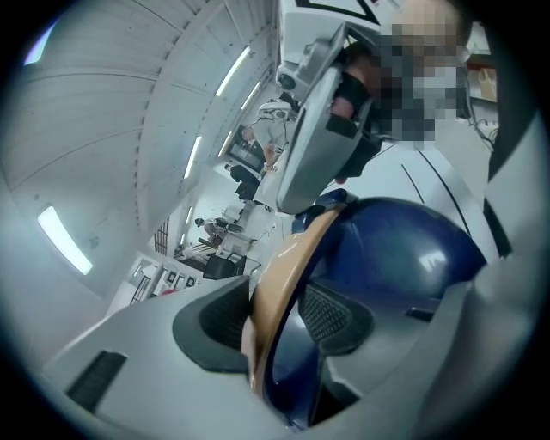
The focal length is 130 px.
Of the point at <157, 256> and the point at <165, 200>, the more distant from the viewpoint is the point at <165, 200>.
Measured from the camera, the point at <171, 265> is 239 cm away.
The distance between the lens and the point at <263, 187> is 166 cm.
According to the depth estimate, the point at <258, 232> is 354 cm from the camera.
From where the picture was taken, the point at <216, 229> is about 303 cm away.
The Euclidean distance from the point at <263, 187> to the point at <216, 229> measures 200 cm.
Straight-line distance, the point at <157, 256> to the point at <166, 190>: 178 cm.
